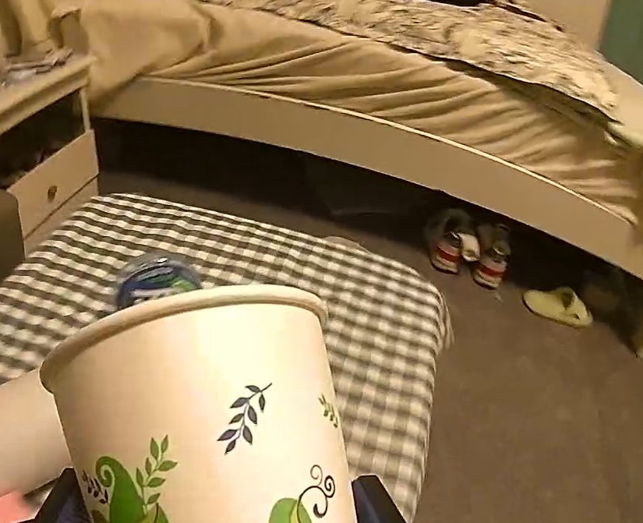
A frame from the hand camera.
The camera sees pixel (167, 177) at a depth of 59.1 in.
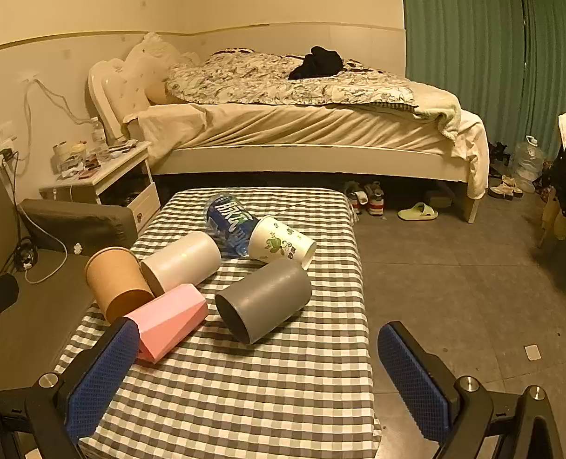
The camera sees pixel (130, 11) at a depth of 53.1 in.
